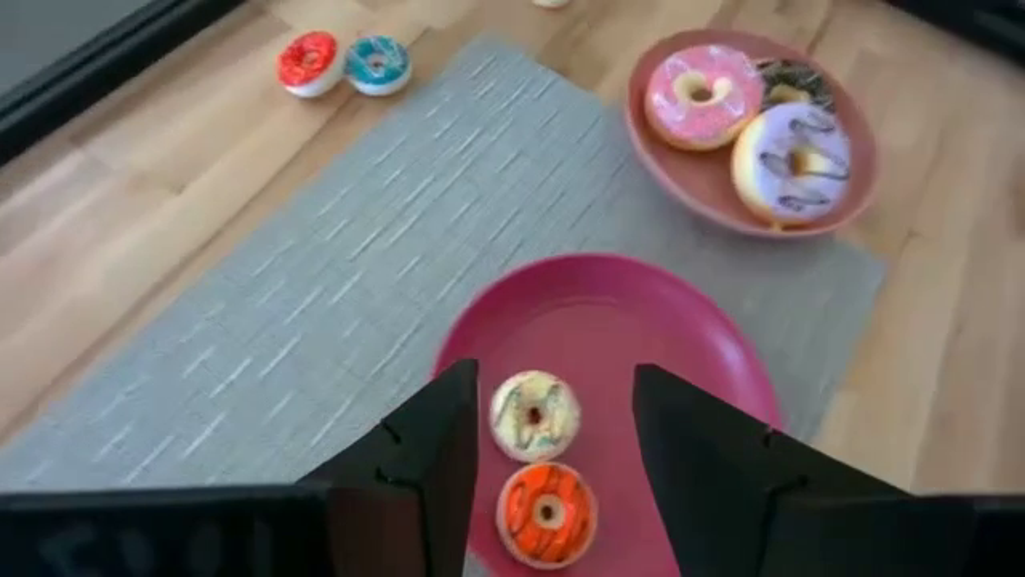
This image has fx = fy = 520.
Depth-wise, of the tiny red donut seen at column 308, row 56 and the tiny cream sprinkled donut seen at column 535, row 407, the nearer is the tiny cream sprinkled donut.
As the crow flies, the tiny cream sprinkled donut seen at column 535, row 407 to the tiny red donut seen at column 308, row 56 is 292 mm.
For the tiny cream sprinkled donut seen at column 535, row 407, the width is 49 mm.
